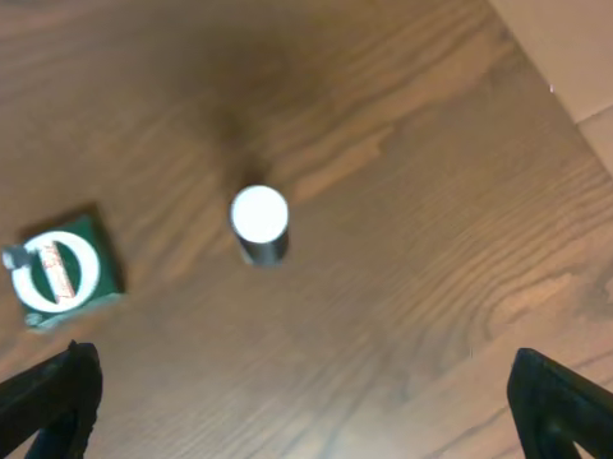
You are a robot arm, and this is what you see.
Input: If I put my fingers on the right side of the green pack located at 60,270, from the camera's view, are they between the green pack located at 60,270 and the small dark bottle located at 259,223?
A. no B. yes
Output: B
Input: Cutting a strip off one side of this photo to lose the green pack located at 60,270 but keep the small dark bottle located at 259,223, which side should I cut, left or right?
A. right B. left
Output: B
